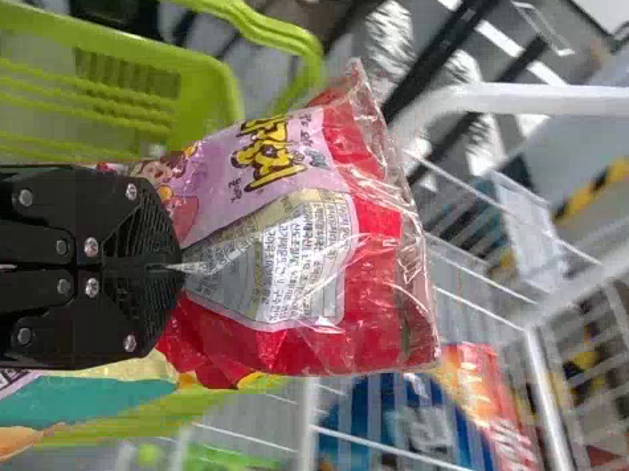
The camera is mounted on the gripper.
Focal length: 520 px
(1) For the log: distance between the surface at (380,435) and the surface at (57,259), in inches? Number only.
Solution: 14.7
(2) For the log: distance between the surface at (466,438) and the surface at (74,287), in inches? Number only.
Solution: 14.5
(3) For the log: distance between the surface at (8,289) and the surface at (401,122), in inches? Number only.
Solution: 11.7
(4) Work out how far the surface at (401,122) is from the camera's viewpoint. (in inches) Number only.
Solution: 14.5
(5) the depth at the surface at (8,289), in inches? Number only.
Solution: 4.5
